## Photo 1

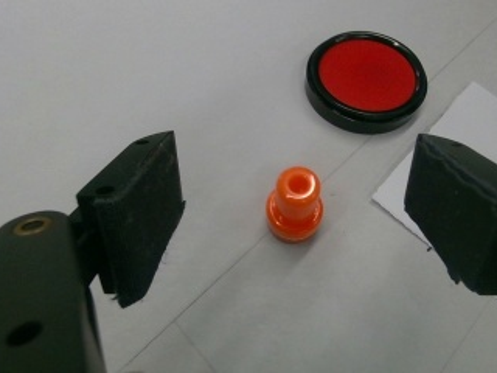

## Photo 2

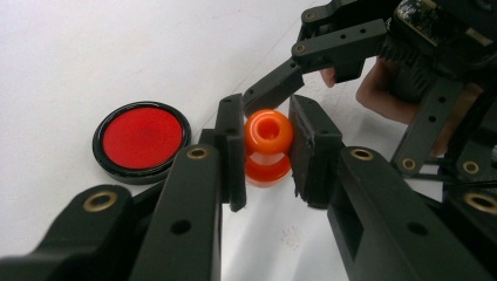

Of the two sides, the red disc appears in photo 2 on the left.
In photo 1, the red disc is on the right.
